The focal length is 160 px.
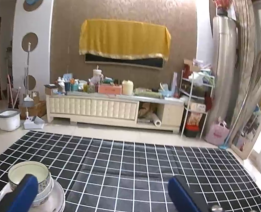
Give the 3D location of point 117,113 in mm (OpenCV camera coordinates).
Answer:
(-154, 92, 1878)

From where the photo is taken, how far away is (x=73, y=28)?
1.881 meters

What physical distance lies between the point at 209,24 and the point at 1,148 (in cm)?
311.4

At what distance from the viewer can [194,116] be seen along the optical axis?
1899mm

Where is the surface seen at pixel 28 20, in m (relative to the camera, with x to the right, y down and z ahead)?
(-1.429, -1.384, 1.736)

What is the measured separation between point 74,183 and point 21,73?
225.0cm

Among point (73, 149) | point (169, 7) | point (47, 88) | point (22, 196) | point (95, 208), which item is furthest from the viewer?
point (169, 7)

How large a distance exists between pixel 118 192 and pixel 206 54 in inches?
90.00

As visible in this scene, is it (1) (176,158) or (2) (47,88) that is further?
(2) (47,88)

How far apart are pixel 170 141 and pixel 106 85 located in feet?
3.241

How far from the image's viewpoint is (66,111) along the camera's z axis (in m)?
1.821

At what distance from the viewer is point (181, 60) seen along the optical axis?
2.083m

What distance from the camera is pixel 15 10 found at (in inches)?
64.53

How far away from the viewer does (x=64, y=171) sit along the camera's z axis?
0.467m

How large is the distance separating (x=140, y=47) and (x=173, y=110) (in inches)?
35.85

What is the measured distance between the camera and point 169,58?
2066 mm

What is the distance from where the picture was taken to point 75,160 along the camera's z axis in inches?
20.92

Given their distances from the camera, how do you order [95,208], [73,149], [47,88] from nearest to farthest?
[95,208]
[73,149]
[47,88]

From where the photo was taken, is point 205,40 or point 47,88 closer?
point 47,88

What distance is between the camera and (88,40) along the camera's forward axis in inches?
74.06

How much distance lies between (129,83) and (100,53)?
57.1 centimetres

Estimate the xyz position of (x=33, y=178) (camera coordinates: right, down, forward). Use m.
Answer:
(-0.069, 0.051, 0.087)
